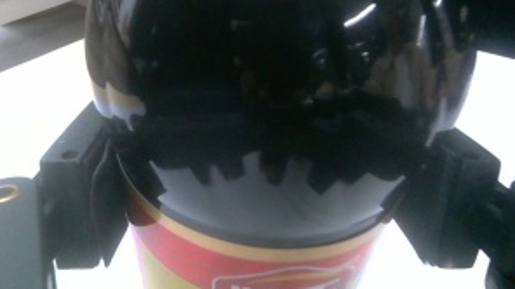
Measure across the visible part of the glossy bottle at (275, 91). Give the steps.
True span ≈ 6.3 cm
Endpoints: (94, 91), (463, 91)
Apparent span = 463 - 94 = 369 px
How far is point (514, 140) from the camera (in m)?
0.293
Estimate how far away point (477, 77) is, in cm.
37.4
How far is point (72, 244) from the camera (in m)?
0.073
